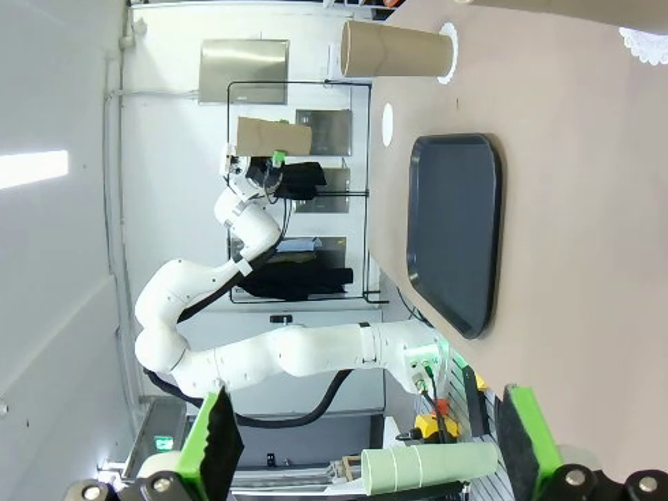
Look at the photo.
What's the camera depth reading for the point at x=258, y=479? In feet, please.
Around 13.6 feet.

distance from camera to the point at x=167, y=162? In feet, please.
Around 13.7 feet.

If I'm looking through this camera, how far away is the point at x=128, y=350? In feet, please.
Around 14.1 feet.

Estimate the camera's range to the point at x=120, y=135. In feet, please.
Around 13.3 feet.

From where this photo was taken, how far away is the point at x=612, y=132? In feet, please.
Around 1.1 feet.

Camera-to-point at x=23, y=405 range? In feet, please.
Around 7.5 feet.

